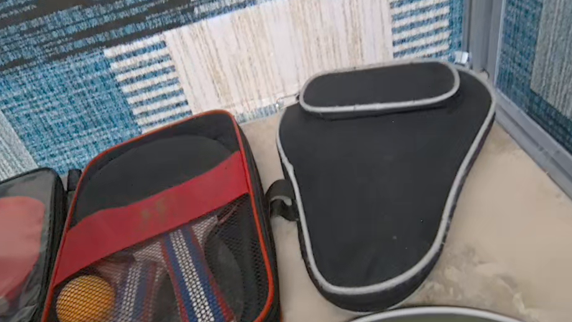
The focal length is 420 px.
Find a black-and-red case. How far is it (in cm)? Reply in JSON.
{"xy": [162, 309], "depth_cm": 28.8}
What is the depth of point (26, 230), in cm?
40.6
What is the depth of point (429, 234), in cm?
27.5
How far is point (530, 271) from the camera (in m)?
0.283
